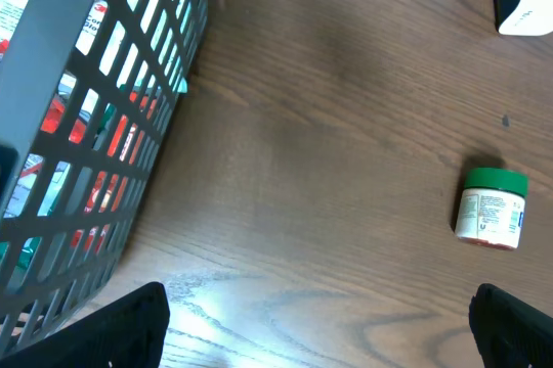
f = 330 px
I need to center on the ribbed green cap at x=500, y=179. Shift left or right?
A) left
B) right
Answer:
B)
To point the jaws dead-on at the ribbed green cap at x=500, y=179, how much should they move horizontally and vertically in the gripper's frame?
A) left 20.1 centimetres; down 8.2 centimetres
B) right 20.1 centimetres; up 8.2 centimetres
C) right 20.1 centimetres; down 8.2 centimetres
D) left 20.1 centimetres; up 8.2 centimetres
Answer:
C)
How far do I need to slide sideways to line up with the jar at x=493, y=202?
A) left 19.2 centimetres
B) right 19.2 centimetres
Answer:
B)
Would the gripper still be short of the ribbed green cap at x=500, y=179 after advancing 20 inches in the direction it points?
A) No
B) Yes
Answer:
A)
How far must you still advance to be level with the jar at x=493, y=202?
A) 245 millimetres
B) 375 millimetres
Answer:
A)
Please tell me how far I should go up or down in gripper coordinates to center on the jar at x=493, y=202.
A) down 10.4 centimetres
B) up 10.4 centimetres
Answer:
A)
